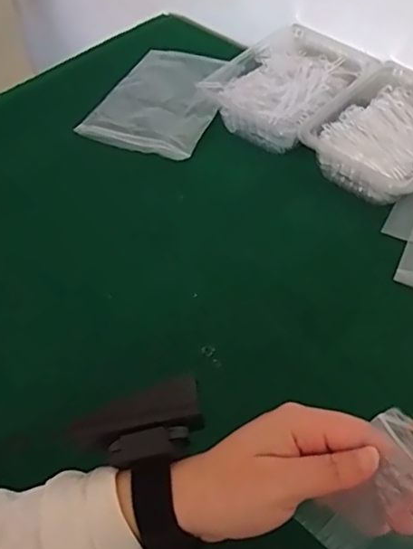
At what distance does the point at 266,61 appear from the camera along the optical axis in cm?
63.0

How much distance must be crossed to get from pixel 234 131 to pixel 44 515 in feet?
1.45

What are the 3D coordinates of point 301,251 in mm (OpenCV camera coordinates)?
(91, -21, 530)

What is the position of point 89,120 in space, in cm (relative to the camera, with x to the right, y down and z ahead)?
(-12.3, -16.6, 63.7)

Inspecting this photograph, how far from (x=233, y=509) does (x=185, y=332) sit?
20.4 cm

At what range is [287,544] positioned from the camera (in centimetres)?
46.5

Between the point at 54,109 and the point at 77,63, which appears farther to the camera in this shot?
the point at 77,63

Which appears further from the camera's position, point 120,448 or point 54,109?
point 54,109

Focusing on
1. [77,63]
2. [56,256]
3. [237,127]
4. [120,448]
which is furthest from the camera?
[77,63]

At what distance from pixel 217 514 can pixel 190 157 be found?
401 mm

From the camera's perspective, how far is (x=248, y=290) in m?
0.50

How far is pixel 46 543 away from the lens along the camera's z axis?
29.8 centimetres

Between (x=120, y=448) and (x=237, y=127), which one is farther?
(x=237, y=127)

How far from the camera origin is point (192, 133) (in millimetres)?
620

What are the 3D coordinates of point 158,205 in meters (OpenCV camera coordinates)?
(-0.044, -0.068, 0.573)

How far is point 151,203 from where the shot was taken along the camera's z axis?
0.57 meters

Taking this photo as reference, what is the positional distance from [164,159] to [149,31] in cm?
25.8

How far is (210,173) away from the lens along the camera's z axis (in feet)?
1.95

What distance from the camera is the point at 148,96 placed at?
0.67 meters

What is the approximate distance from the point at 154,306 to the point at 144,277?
30 mm

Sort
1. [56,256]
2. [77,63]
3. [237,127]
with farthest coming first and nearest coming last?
1. [77,63]
2. [237,127]
3. [56,256]

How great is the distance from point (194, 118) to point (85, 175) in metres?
0.14

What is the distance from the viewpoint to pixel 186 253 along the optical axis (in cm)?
56.0
